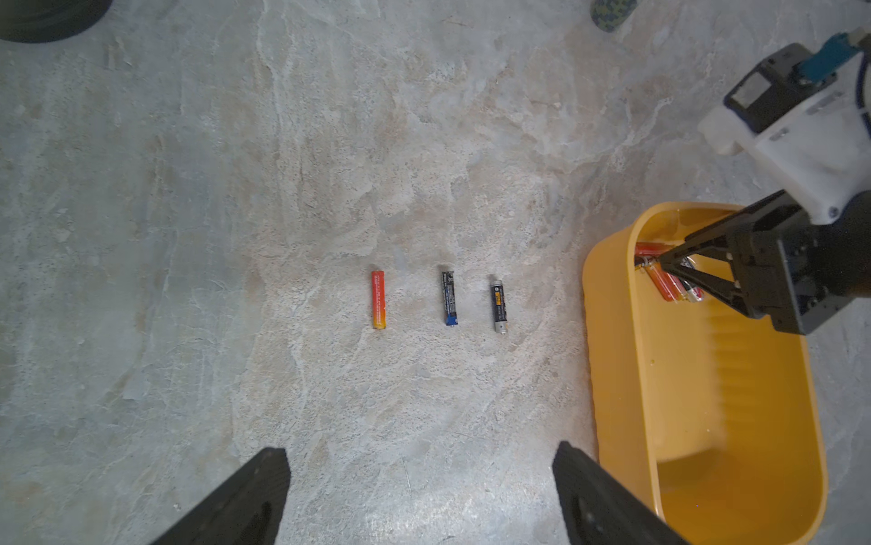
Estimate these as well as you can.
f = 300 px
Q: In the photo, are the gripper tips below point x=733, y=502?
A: nope
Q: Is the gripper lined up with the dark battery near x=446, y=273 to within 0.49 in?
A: nope
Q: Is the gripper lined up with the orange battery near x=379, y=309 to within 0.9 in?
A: nope
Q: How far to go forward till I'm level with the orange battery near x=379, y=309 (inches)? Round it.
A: 5
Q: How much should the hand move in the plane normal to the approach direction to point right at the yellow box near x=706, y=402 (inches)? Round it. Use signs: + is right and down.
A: (+11, +6)
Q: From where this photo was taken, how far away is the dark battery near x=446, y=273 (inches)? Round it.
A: 10
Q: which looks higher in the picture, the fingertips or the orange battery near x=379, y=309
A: the orange battery near x=379, y=309
